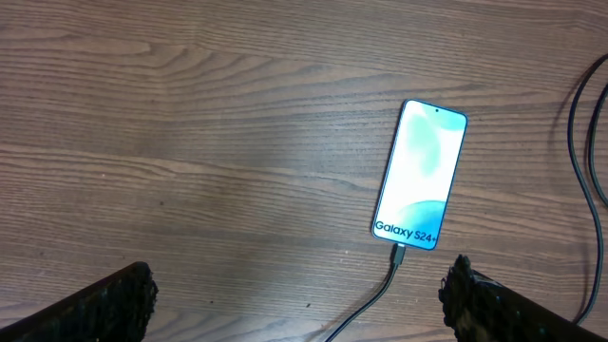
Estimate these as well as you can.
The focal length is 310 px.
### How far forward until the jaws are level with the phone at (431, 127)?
25.7 centimeters.

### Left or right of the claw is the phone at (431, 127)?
Right.

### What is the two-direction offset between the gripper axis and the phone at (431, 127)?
Right 14.0 centimeters; down 3.4 centimeters.

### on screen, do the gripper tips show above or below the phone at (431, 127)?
Below.

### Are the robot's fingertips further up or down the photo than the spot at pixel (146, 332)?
Up.

